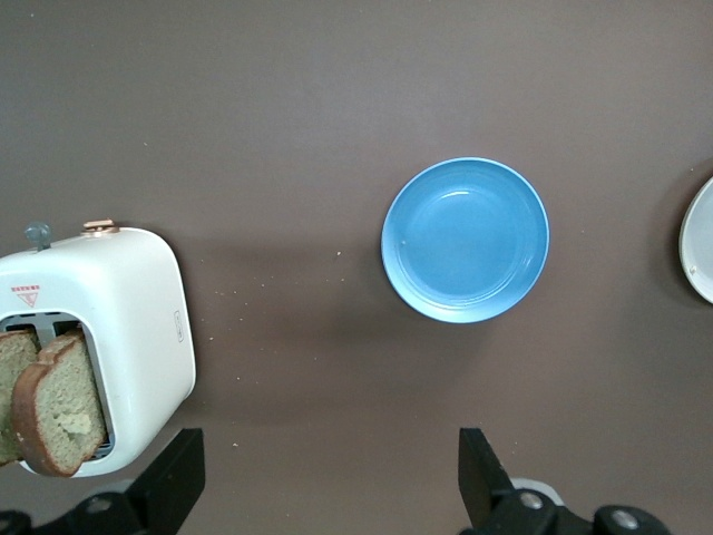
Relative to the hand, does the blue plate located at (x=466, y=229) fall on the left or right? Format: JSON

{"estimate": "right"}

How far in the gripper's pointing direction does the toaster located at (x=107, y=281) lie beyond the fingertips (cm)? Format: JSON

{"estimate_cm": 22}

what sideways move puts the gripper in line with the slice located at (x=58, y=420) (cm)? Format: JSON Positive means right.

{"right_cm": -24}

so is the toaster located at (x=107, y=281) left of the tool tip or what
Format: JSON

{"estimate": true}

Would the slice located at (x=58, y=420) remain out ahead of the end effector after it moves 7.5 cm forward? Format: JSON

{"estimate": true}

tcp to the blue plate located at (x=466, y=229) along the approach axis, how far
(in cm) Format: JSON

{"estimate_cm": 37}

